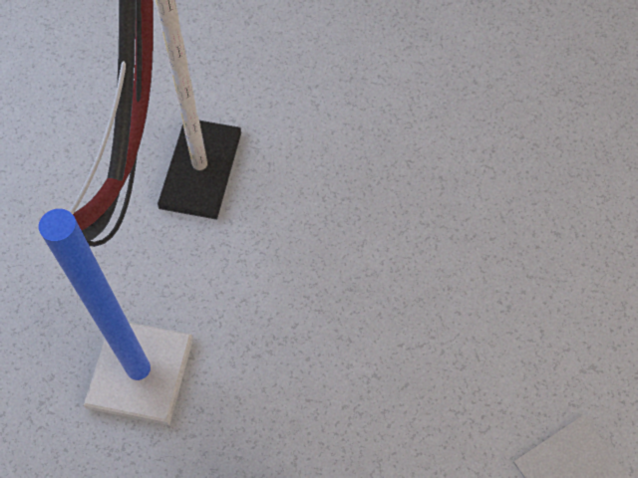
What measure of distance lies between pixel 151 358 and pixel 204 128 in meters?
0.250

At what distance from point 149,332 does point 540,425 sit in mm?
365

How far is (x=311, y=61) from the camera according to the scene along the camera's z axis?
0.950 m

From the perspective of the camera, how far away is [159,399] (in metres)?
0.765

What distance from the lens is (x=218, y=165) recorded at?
0.872 meters

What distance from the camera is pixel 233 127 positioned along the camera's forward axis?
892mm

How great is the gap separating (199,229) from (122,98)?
274mm

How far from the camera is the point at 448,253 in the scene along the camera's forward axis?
2.786ft

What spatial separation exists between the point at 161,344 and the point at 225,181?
180mm

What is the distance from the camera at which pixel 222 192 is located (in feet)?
2.829

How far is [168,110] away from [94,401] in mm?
324

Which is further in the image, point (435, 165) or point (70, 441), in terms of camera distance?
point (435, 165)

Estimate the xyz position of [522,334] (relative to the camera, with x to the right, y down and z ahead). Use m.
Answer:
(0.192, 0.090, 0.813)

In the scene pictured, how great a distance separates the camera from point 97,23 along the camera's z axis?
96.9cm

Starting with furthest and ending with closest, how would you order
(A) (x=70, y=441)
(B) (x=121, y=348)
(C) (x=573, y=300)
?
(C) (x=573, y=300)
(A) (x=70, y=441)
(B) (x=121, y=348)

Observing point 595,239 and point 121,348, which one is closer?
point 121,348

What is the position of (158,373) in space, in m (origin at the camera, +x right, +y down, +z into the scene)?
(-0.145, 0.121, 0.775)

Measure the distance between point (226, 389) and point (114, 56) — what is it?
402 mm

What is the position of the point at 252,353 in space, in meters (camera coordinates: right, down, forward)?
(-0.062, 0.106, 0.801)

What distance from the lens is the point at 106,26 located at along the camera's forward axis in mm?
967

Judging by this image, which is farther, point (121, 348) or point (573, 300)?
point (573, 300)

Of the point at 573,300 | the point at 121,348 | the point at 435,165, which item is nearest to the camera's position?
the point at 121,348

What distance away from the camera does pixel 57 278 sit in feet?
2.727
